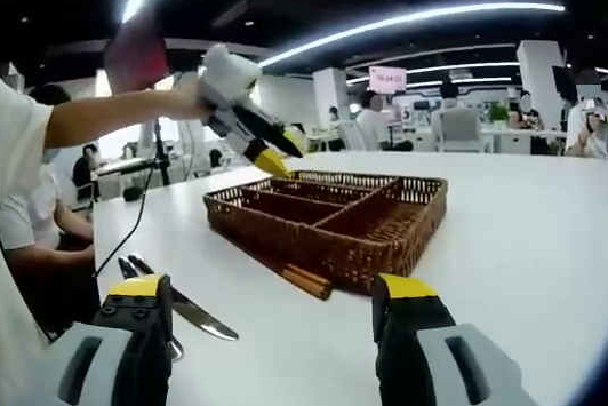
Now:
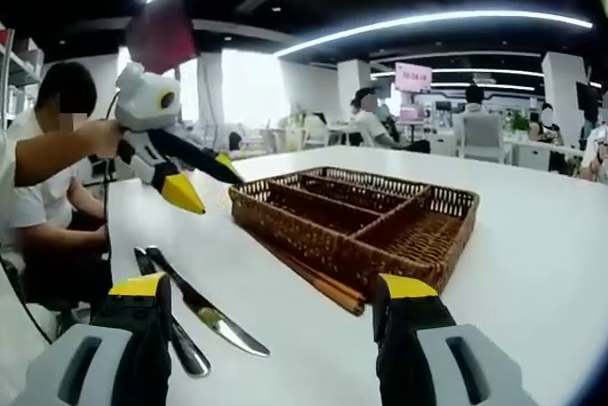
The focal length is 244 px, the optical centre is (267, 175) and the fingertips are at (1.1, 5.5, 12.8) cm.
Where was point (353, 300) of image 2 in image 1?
[319, 285]
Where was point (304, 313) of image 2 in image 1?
[272, 301]
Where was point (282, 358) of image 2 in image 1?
[252, 342]
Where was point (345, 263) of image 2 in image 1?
[310, 252]
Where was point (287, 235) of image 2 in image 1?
[256, 232]
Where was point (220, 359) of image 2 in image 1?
[194, 345]
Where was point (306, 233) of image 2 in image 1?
[274, 228]
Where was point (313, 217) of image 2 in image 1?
[284, 216]
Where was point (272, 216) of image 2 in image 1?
[243, 216]
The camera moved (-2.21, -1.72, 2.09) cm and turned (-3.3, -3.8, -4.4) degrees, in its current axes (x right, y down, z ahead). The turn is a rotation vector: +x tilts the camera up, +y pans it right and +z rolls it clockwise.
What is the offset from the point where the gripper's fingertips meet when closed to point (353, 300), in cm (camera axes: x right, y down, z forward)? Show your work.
Match in image 1: (319, 285)
Lens distortion: too large to triangulate
Depth by eye ~ 18.3 cm
Right of the camera ~ 7.6 cm
Down from the camera ~ 11.0 cm
From the fingertips = (right, down, depth) - fingertips = (7.6, 11.0, 18.3) - (1.1, 5.5, 12.8) = (6.5, 5.5, 5.5) cm
Between the fingers? no
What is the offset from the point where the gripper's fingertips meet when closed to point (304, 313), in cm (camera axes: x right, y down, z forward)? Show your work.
Match in image 1: (272, 301)
Lens distortion: too large to triangulate
Depth by eye ~ 18.4 cm
Right of the camera ~ 3.2 cm
Down from the camera ~ 12.0 cm
From the fingertips = (right, down, depth) - fingertips = (3.2, 12.0, 18.4) - (1.1, 5.5, 12.8) = (2.1, 6.5, 5.6) cm
Between the fingers? no
